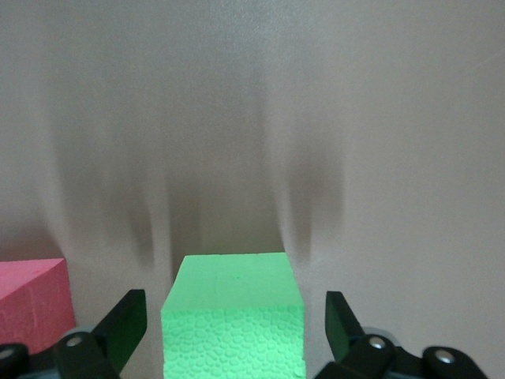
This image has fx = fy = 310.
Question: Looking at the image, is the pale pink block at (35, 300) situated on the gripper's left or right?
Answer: left

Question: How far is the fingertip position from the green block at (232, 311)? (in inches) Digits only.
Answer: 2.1

